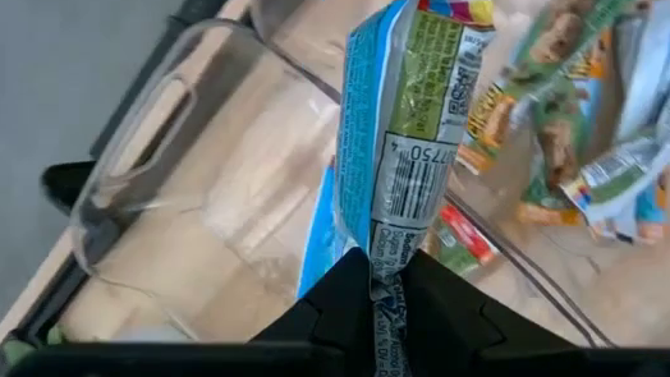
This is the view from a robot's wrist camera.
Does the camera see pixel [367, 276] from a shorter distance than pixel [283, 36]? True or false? true
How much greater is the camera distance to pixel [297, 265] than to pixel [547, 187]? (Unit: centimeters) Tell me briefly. Roughly 7.6 centimeters farther from the camera.
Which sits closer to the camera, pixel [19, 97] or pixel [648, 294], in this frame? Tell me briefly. That would be pixel [648, 294].
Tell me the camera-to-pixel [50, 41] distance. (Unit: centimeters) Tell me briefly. 117.8 centimeters.
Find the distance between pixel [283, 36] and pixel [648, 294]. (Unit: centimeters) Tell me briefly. Estimated: 29.8 centimeters.
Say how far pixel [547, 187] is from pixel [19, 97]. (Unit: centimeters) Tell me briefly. I'd say 147.6 centimeters.
